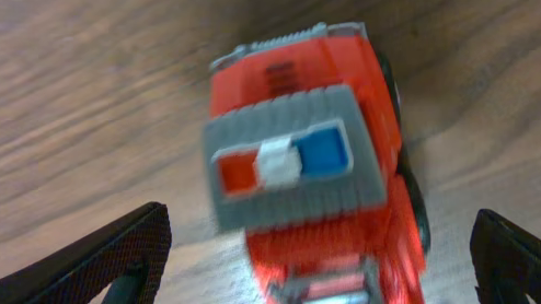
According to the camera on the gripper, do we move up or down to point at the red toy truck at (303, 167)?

Up, toward the red toy truck at (303, 167).

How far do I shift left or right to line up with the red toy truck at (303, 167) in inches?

0.1 in to the left to line up with the red toy truck at (303, 167).

